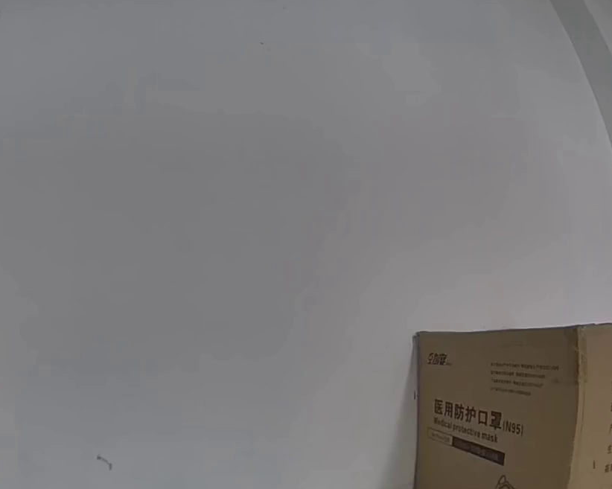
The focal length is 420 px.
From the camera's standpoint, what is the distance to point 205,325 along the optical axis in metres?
1.103

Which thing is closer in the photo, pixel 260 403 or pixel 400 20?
pixel 260 403

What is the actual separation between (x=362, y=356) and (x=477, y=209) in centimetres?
68.3

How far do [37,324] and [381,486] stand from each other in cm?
112.8

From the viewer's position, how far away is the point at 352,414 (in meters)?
1.179

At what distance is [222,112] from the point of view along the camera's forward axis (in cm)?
126.9

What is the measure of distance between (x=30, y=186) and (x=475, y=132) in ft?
5.055

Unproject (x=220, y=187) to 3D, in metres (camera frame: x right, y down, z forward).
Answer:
(-0.237, -0.165, 1.207)

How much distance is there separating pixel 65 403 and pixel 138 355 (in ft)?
0.806

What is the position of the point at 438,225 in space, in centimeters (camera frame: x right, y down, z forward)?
(44.2, -7.2, 140.6)

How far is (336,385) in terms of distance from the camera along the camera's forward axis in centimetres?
118.3

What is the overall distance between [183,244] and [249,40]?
0.758 m

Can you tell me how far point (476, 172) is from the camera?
4.971 ft

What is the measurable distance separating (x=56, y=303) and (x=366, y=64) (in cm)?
130.3

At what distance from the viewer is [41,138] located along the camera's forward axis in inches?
42.55

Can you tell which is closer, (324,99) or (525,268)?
(324,99)

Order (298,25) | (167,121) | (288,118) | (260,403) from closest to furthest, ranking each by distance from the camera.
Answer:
1. (260,403)
2. (167,121)
3. (288,118)
4. (298,25)

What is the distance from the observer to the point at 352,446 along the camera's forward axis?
3.801ft

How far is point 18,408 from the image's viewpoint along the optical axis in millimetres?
882

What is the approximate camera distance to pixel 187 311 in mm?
1096

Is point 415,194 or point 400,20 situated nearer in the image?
point 415,194

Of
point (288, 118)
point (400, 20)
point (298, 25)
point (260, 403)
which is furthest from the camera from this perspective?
point (400, 20)

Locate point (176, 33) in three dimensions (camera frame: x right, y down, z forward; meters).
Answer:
(-0.377, -0.727, 1.298)
